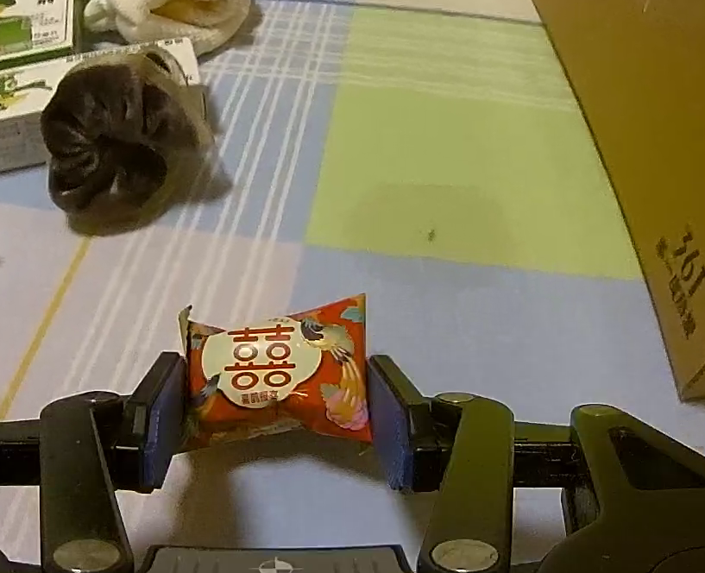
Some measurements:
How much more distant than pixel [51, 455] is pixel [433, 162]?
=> Around 17.2cm.
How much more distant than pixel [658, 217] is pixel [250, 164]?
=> Around 3.9cm.
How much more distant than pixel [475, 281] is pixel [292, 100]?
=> Around 5.5cm.
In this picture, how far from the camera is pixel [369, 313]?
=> Around 20.2cm.
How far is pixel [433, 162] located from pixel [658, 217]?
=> Around 9.0cm.
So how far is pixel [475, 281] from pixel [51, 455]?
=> Around 15.9cm.
